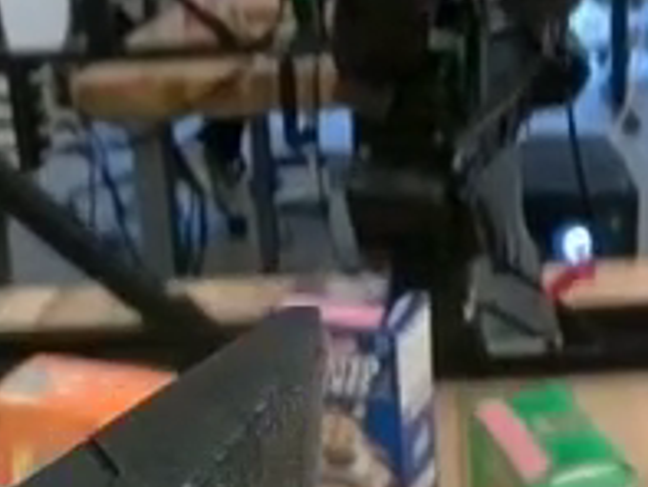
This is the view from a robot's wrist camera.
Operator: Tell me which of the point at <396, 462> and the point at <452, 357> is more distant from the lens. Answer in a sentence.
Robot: Ranking the point at <396, 462> and the point at <452, 357> by depth, the farther comes out as the point at <452, 357>.
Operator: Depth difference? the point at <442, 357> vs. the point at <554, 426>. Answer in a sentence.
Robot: Along the depth axis, the point at <442, 357> lies beyond the point at <554, 426> by 30.4 centimeters.
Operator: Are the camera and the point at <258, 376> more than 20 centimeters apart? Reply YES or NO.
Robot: NO
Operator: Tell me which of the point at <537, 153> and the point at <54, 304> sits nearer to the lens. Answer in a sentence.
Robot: Between the point at <537, 153> and the point at <54, 304>, the lens is nearest to the point at <54, 304>.
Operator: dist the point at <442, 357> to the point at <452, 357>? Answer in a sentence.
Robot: The distance of the point at <442, 357> from the point at <452, 357> is about 0.7 centimeters.
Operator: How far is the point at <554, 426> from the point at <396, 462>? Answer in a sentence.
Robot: The 3D distance between the point at <554, 426> and the point at <396, 462> comes to 14.5 centimeters.
